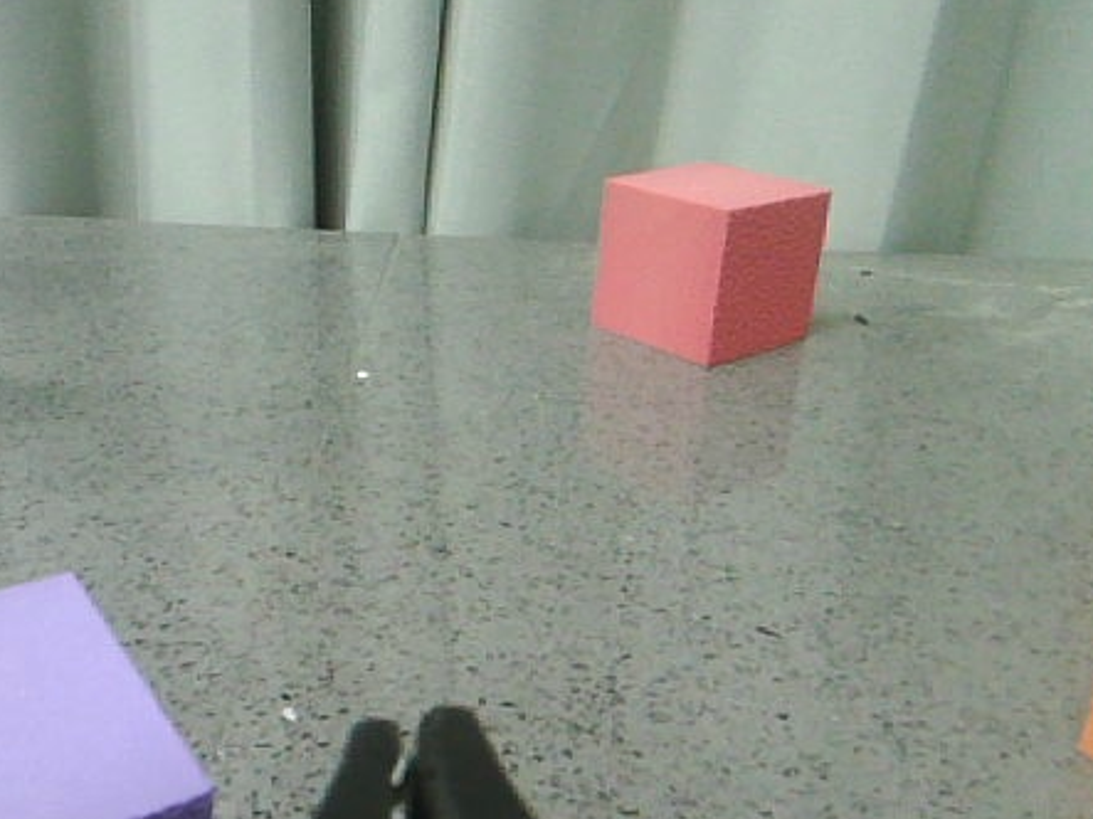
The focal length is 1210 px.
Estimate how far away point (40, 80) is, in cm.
62.6
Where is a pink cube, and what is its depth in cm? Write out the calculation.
Location: (711, 245)
Edges: (601, 246), (813, 281)
Size in pixels = sqrt((813 - 601)^2 + (281 - 246)^2) = 215 px
Real size ≈ 8.2 cm
Distance from the camera = focal length * real size / size in pixels = 1210 * 8.2 / 215 = 46.1 cm
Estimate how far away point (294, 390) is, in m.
0.425
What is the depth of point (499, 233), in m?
0.621
